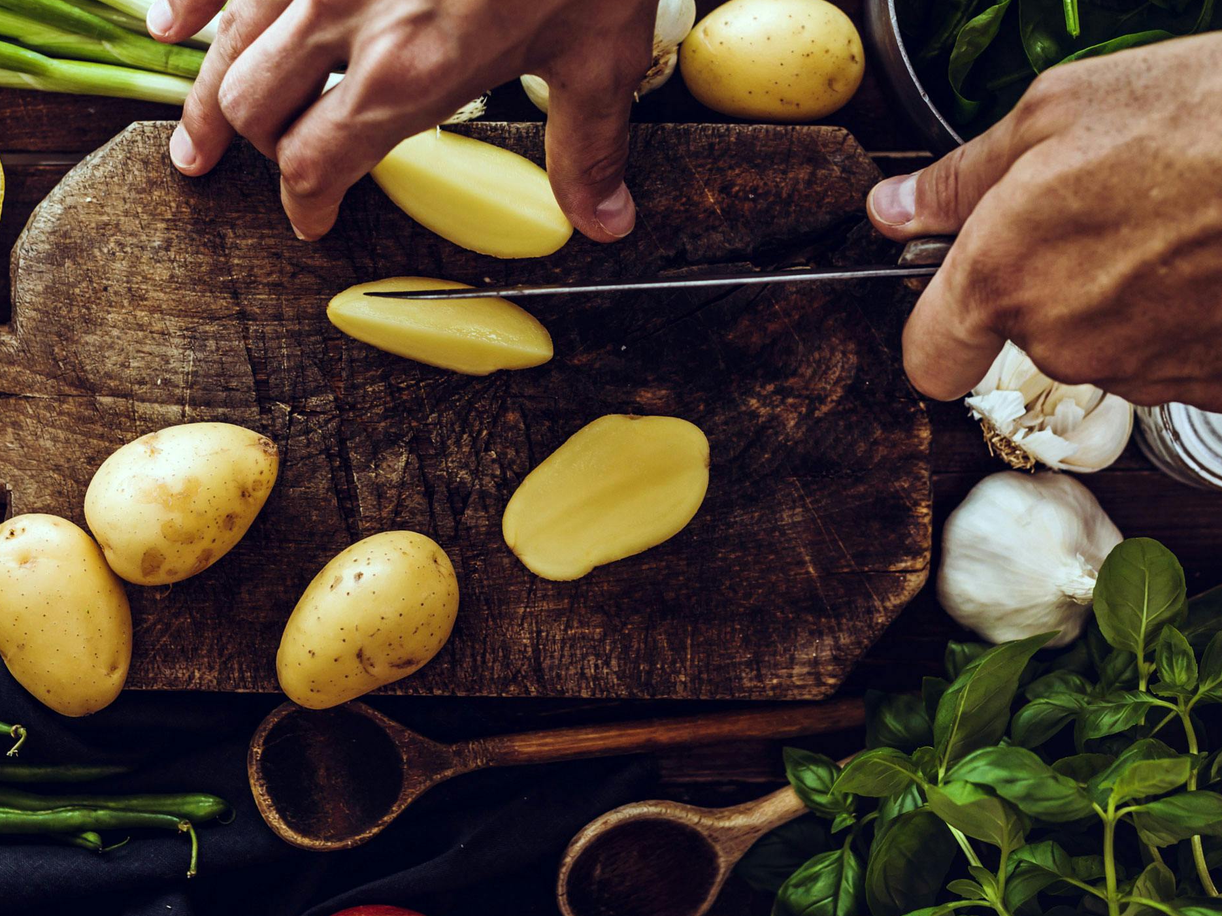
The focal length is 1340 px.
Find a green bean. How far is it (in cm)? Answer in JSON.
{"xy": [10, 820], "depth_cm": 44.6}
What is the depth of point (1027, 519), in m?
0.45
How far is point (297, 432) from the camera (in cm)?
44.5
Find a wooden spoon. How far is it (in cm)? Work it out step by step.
Location: (399, 760)
Opposite edges: (253, 783), (857, 709)
Span in pixels = sqrt((857 - 253)^2 + (783 - 709)^2) = 609 px
Physical span: about 20.8 cm
Distance from the camera = focal length * physical span / span in pixels = 1340 * 20.8 / 609 = 45.8 cm
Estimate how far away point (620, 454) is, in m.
0.44
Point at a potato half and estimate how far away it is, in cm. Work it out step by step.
Location: (443, 327)
Opposite edges: (326, 305), (552, 348)
Span in pixels = sqrt((552 - 326)^2 + (348 - 305)^2) = 230 px
Physical span: about 7.4 cm
Distance from the camera = focal length * physical span / span in pixels = 1340 * 7.4 / 230 = 43.1 cm
